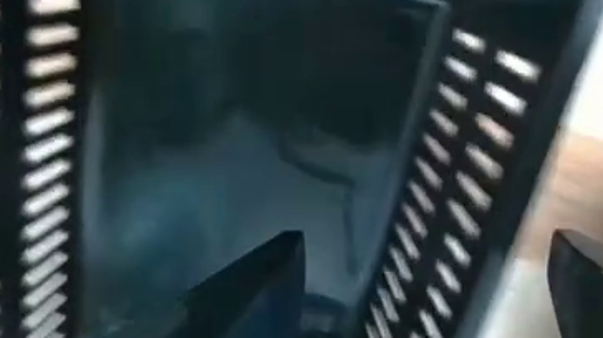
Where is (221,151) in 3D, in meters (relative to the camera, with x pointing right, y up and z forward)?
(-0.023, 0.005, 0.159)

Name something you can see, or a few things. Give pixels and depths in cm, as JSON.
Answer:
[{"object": "black basket", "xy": [257, 110], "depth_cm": 15.4}]

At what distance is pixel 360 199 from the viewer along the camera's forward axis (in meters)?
0.163

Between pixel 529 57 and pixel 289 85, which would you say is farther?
pixel 289 85

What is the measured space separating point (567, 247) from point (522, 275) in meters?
0.088

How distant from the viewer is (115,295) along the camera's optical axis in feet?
0.588

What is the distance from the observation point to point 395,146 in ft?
0.510

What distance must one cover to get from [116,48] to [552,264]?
0.122m

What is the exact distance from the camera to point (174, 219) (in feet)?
0.553

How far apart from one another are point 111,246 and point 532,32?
0.136 metres

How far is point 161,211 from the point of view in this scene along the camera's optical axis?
168 mm

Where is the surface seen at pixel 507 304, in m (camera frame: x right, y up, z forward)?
(0.071, -0.047, 0.175)

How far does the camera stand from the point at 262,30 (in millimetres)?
146

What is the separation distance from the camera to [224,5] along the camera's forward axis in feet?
0.472

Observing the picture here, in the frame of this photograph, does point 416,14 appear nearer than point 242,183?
Yes

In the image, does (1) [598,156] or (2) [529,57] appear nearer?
(2) [529,57]

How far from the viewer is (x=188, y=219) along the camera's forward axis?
0.552 ft

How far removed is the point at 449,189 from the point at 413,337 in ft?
0.135
